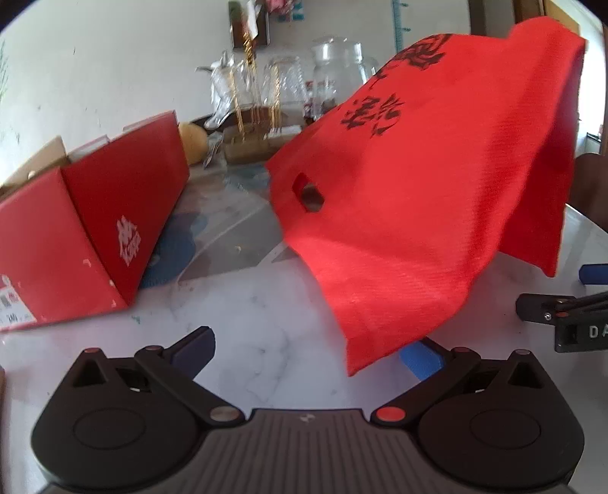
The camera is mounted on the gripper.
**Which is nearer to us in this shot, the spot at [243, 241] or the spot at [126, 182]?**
The spot at [126, 182].

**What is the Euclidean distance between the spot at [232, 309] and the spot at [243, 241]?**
9.3 cm.

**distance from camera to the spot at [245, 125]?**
53.1 cm.

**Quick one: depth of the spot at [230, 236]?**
29.1 cm.

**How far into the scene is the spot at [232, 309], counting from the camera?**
20.5 cm.

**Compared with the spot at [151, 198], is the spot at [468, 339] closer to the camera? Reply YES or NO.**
YES.

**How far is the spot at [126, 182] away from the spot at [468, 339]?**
30.8 cm.

